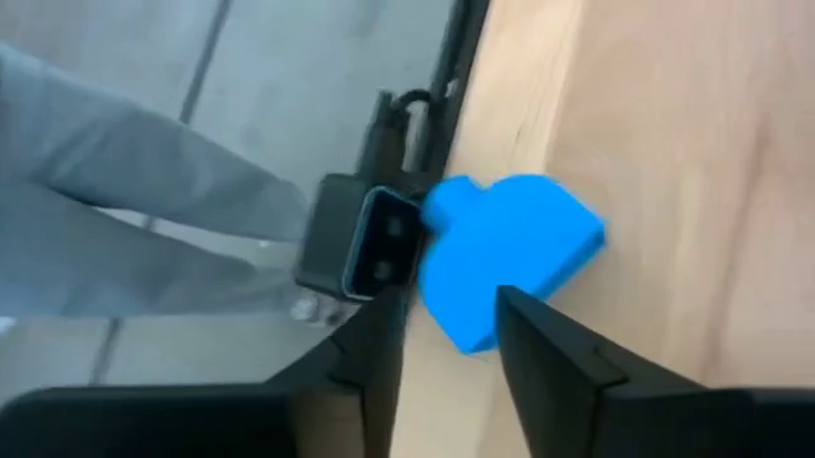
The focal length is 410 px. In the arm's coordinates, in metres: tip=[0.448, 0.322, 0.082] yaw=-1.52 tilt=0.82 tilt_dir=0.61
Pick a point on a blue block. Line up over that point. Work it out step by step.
Blue block: pixel (510, 256)
Spot straight below the gripper: (486, 314)
Offset right in the image ≈ 0.009 m
Offset up in the image ≈ 0.018 m
Image right, in the arm's axes = (cos(yaw), sin(yaw)) = (cos(-1.52), sin(-1.52)) = (0.051, -0.999)
Image up, in the arm's axes = (-sin(yaw), cos(yaw)) = (0.999, 0.051)
Move = offset right * image right + offset up * image up = 0.009 * (0.051, -0.999) + 0.018 * (0.999, 0.051) = (0.018, -0.008) m
New position = tip + move = (0.448, 0.322) + (0.018, -0.008) = (0.466, 0.314) m
Length of the move = sqrt(0.018^2 + (-0.008)^2) = 0.01970 m
Lined up before the move (within 0.02 m)? 0.01970 < 0.02, so yes
